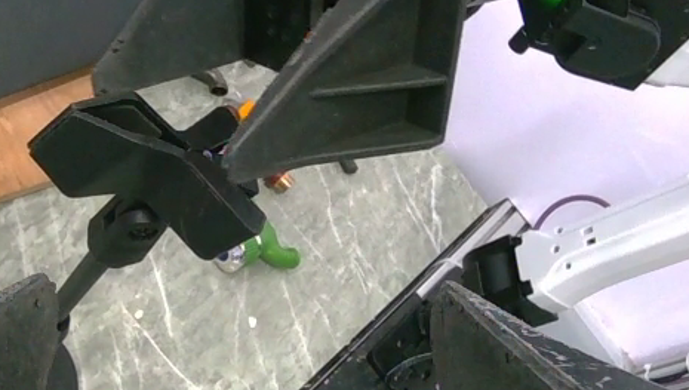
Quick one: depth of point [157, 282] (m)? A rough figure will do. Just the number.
0.53

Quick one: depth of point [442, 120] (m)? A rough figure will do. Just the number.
0.23

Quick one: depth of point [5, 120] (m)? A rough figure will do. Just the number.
0.50

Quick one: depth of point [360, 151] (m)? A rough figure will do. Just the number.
0.22

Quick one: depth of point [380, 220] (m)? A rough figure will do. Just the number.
0.74

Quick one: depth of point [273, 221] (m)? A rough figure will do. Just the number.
0.64

